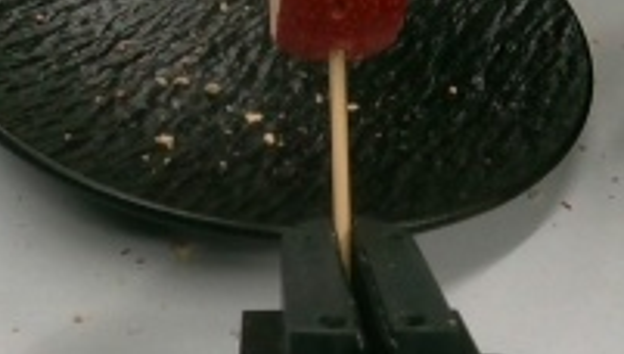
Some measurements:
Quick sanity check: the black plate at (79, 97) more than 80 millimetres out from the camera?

yes

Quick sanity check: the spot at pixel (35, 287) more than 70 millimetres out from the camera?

yes

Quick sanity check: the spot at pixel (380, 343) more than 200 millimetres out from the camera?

no

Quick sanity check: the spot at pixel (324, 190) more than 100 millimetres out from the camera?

yes

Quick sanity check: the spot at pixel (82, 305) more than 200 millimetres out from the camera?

no

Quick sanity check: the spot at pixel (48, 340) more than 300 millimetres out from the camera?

no

